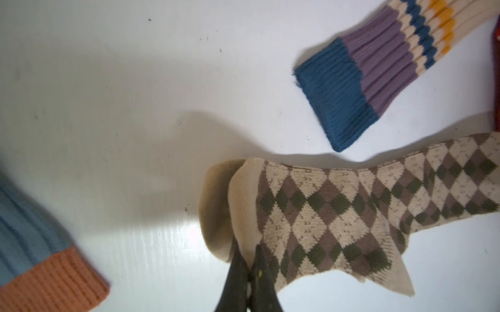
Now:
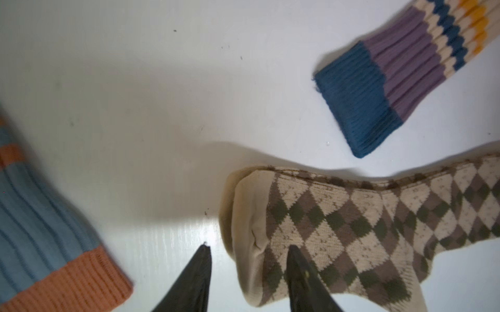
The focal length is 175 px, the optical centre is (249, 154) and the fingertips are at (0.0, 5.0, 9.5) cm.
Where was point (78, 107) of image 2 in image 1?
[42, 99]
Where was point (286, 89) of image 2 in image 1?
[266, 83]
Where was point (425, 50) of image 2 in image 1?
[399, 48]
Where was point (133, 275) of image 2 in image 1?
[110, 276]
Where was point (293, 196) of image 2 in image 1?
[277, 183]
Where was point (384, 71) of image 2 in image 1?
[361, 68]
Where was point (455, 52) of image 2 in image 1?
[426, 51]
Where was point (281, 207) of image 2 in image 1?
[269, 196]
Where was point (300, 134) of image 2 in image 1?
[281, 127]
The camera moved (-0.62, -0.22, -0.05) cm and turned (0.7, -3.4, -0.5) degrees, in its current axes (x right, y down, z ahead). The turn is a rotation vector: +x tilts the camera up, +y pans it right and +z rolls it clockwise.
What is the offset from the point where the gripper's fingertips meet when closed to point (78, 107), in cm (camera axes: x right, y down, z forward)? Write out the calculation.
Same point in image 1: (42, 99)
Lens distortion: small
With the camera's turn undone = (42, 99) rotated by (-0.7, 3.4, 0.5) degrees = (66, 103)
Shift in x = 66 − 78 = -12 px
Pixels from centre = 66 − 249 = -183 px
Depth = (focal length × move right − pixels from centre × move ahead) ÷ shift = (175 × (-0.62) − (-183) × (-0.05)) ÷ (-12) = (-108.5 − 9.15) ÷ (-12) = -117.65 ÷ (-12) = 9.8 cm
Right of the camera = (x − centre x) × depth ÷ focal length = (78 − 249) × 9.8 ÷ 175 = -9.6 cm
Down from the camera = (y − centre y) × depth ÷ focal length = (107 − 154) × 9.8 ÷ 175 = -2.6 cm
From the fingertips = (right, down, depth) − fingertips = (-9.6, -2.6, 9.8) − (0.0, 5.0, 9.5) = (-9.6, -7.6, 0.3) cm
Between the fingers? no
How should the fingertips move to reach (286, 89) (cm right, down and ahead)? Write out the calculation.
Same point in image 1: (266, 83)
Lens distortion: small
With the camera's turn undone = (266, 83) rotated by (-0.7, 3.4, 0.5) degrees = (277, 85)
Shift in x = 277 − 286 = -9 px, too small to triangulate
Estimated depth ≈ 12.5 cm
Right of the camera ≈ 2.7 cm
Down from the camera ≈ -4.4 cm
From the fingertips = (right, down, depth) − fingertips = (2.7, -4.4, 12.5) − (0.0, 5.0, 9.5) = (2.7, -9.4, 3.0) cm
Between the fingers? no
